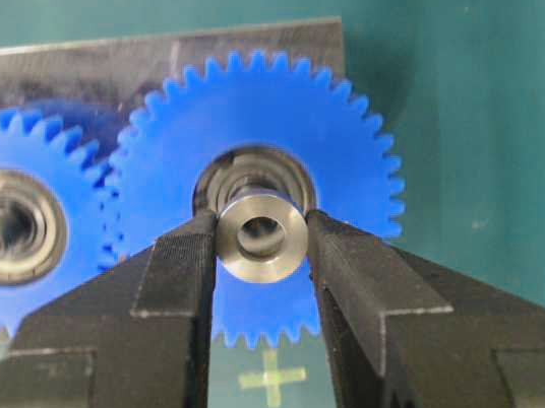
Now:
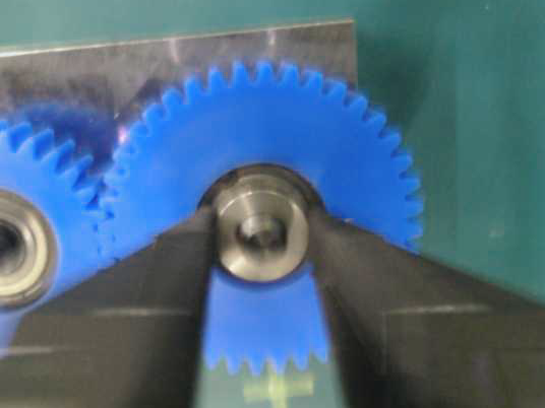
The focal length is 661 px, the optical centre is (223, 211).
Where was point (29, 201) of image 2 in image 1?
[40, 183]
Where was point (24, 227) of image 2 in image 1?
[35, 208]
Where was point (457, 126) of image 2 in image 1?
[439, 121]
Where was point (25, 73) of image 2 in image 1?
[35, 68]
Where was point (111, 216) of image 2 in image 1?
[116, 195]
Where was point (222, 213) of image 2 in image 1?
moved
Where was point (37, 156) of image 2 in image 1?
[47, 140]
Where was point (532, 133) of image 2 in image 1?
[510, 128]
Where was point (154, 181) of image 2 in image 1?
[156, 163]
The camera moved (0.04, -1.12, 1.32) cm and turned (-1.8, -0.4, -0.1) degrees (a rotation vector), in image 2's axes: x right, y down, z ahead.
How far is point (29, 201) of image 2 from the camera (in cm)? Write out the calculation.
Same point in image 1: (40, 183)
Lens distortion: small
Corrected for the turn = (40, 183) rotated by (1.8, 0.4, 0.1) degrees = (45, 162)
Parallax in y = 162 − 201 = -39 px
Pixels from centre = 162 − 211 = -49 px
Depth = (focal length × move down − pixels from centre × move ahead) ÷ parallax = (661 × (-1.12) − (-49) × 1.32) ÷ (-39) = (-740.32 − (-64.68)) ÷ (-39) = -675.64 ÷ (-39) = 17.3 cm
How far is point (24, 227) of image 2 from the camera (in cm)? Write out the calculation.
Same point in image 1: (35, 208)
Lens distortion: small
Corrected for the turn = (35, 208) rotated by (1.8, 0.4, 0.1) degrees = (40, 187)
Parallax in y = 187 − 227 = -40 px
Pixels from centre = 187 − 211 = -24 px
Depth = (focal length × move down − pixels from centre × move ahead) ÷ parallax = (661 × (-1.12) − (-24) × 1.32) ÷ (-40) = (-740.32 − (-31.68)) ÷ (-40) = -708.64 ÷ (-40) = 17.7 cm
